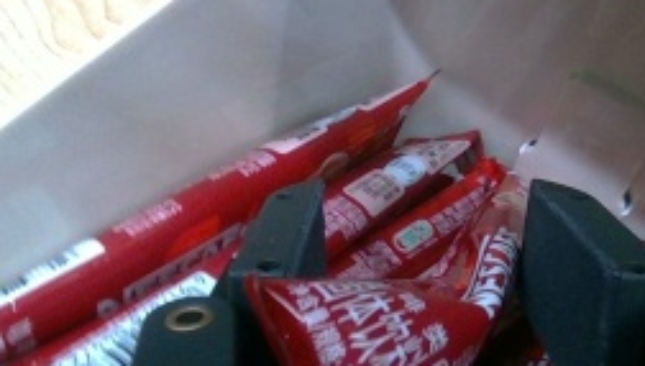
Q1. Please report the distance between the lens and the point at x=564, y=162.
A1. 15.2 cm

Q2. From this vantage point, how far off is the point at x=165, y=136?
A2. 11.5 cm

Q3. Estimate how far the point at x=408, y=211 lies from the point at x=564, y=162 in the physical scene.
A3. 4.8 cm

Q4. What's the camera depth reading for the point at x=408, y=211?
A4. 14.6 cm

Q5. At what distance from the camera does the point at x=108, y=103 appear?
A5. 10.1 cm

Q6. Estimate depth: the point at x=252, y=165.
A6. 12.8 cm

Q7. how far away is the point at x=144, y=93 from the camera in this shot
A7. 10.6 cm

